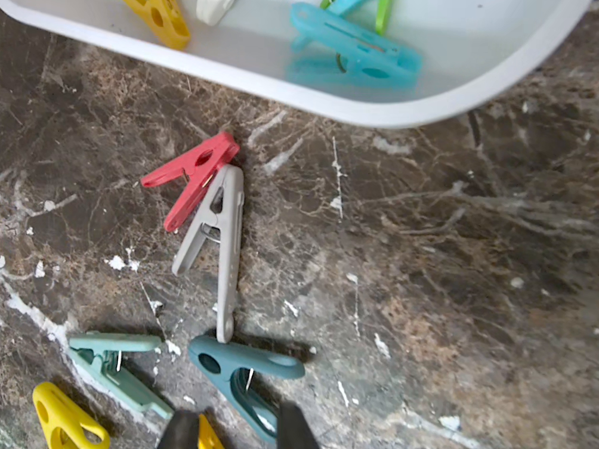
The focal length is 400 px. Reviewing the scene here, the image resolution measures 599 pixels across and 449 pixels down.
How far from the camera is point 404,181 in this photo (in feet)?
0.591

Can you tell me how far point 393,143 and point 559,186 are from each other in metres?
0.061

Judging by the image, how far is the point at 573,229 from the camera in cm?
16.6

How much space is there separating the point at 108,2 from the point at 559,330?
264mm

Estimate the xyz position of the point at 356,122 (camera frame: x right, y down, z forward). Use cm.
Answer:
(1.5, -2.8, 11.9)

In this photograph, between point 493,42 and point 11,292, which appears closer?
point 493,42

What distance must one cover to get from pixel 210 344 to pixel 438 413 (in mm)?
100

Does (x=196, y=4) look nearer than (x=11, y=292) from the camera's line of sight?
Yes

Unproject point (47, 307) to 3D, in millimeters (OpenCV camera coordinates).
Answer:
(-160, 49, 234)

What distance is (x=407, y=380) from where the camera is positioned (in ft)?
0.594

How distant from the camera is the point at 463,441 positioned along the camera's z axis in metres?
0.176

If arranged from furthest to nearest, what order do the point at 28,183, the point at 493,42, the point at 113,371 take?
the point at 28,183
the point at 113,371
the point at 493,42

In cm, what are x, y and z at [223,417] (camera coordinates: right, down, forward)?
(-4.0, 9.0, 20.4)

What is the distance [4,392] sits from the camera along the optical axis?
245 mm

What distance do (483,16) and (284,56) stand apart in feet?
0.267

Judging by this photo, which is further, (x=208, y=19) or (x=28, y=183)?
(x=28, y=183)

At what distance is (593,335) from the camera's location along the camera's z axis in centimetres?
16.5

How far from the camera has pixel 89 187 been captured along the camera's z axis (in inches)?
8.82

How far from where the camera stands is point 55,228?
9.13 inches

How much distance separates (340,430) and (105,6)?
0.244 meters

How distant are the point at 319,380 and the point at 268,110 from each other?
4.77 inches

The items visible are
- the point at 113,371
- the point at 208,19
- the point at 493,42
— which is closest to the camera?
the point at 493,42

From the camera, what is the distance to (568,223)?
0.166 meters
